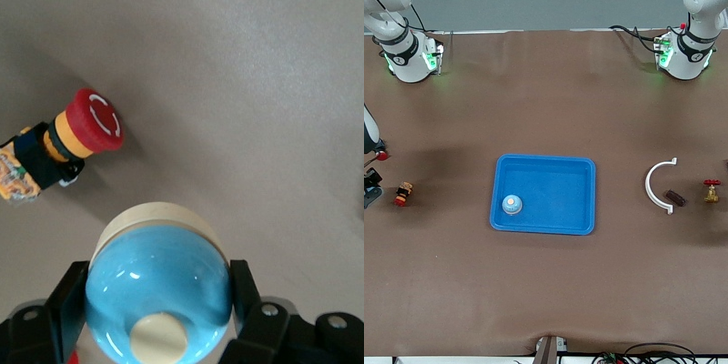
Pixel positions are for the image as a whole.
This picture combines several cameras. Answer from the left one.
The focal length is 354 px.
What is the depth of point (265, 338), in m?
0.097
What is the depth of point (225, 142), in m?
0.220
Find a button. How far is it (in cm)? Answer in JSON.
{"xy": [85, 132], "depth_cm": 18.3}
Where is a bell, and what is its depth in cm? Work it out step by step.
Position in the image: (158, 278)
Endpoints: (86, 282), (230, 282)
Span in pixels = 230 - 86 = 144 px
Physical span: about 5.4 cm
Depth = focal length * physical span / span in pixels = 354 * 5.4 / 144 = 13.3 cm
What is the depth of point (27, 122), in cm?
21.6
